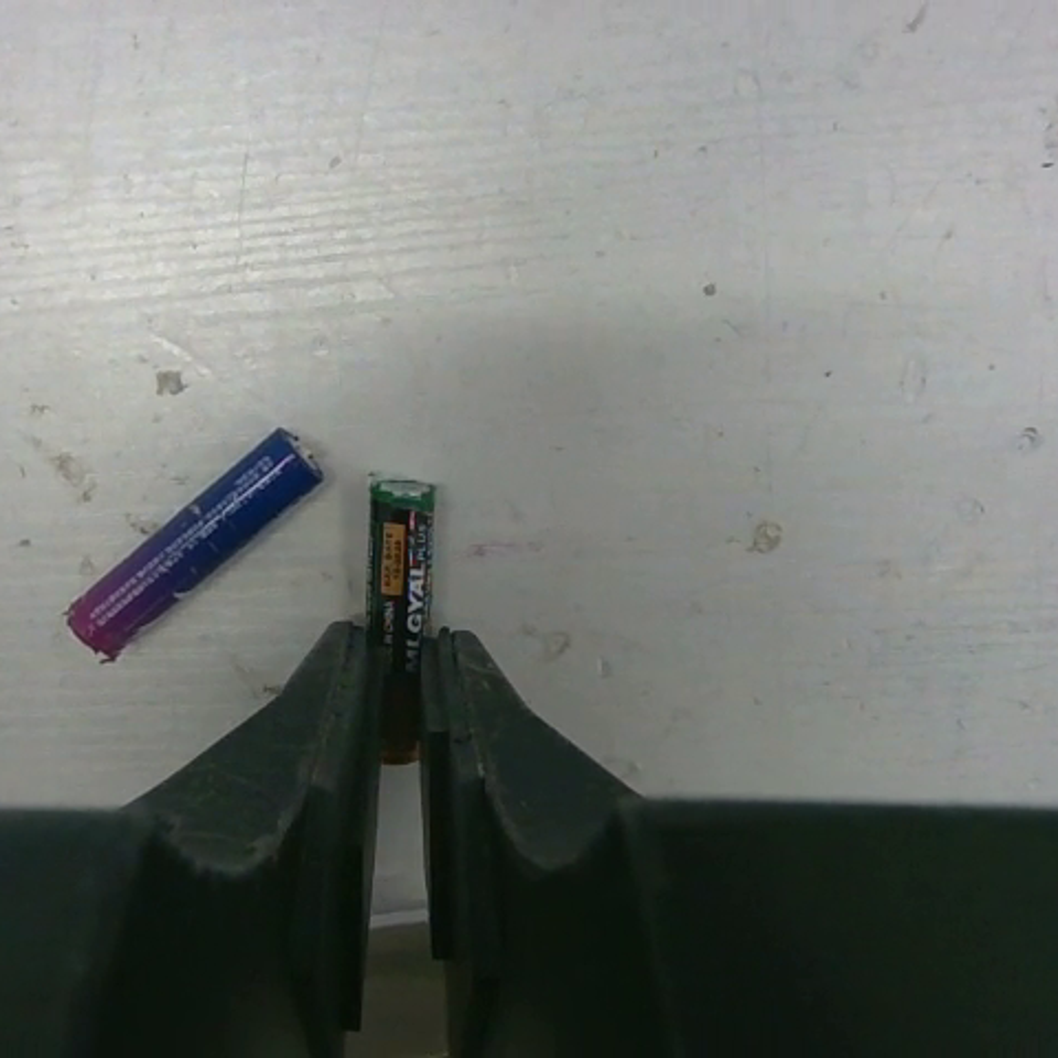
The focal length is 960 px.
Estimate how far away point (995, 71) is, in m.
0.137
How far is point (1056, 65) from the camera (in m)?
0.137
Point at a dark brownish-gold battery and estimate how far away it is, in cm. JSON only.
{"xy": [400, 552], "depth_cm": 14.0}
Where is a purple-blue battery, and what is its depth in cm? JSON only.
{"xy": [192, 543], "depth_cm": 13.9}
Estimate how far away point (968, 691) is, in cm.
15.5
